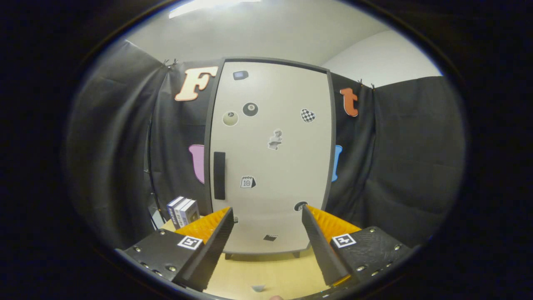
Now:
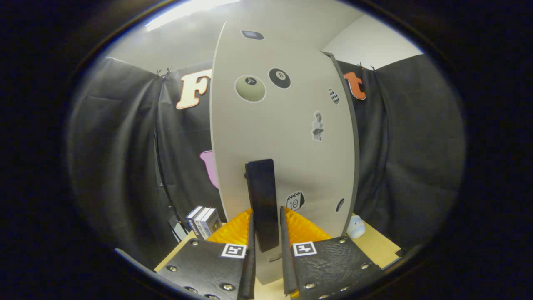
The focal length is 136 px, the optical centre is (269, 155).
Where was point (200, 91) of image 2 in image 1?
[200, 86]
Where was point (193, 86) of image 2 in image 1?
[194, 80]
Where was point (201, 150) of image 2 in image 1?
[190, 143]
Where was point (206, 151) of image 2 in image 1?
[195, 145]
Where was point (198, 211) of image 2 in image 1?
[179, 201]
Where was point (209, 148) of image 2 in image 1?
[199, 143]
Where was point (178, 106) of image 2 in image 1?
[177, 98]
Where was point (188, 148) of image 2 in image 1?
[178, 139]
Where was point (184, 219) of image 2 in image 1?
[164, 208]
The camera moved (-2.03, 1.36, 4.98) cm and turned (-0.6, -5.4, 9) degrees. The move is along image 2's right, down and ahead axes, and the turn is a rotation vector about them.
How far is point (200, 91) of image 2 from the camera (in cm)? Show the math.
In image 1: (200, 86)
Lens distortion: too large to triangulate
Depth by eye: about 63.2 cm
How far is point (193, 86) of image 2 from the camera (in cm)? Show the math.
In image 1: (194, 80)
Lens distortion: too large to triangulate
Depth by eye: about 62.2 cm
